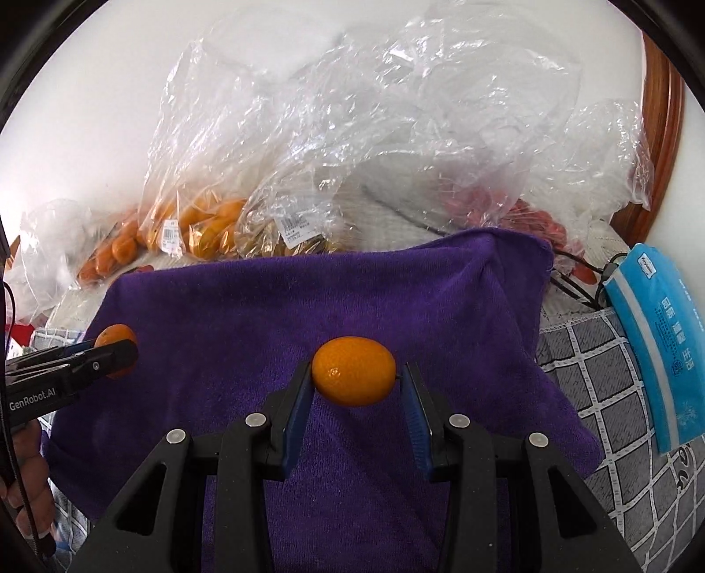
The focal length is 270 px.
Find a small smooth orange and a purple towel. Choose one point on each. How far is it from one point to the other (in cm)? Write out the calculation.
Small smooth orange: at (353, 370), depth ~ 10.5 cm
Purple towel: at (224, 333), depth ~ 18.1 cm
Difference in the image plane ~ 9.6 cm
Depth difference = 18.1 - 10.5 = 7.6 cm
Straight-line distance = sqrt(difference in the image plane**2 + depth difference**2) = sqrt(9.6**2 + 7.6**2) = 12.2 cm
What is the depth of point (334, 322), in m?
0.177
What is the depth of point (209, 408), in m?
0.144
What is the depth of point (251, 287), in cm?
18.7
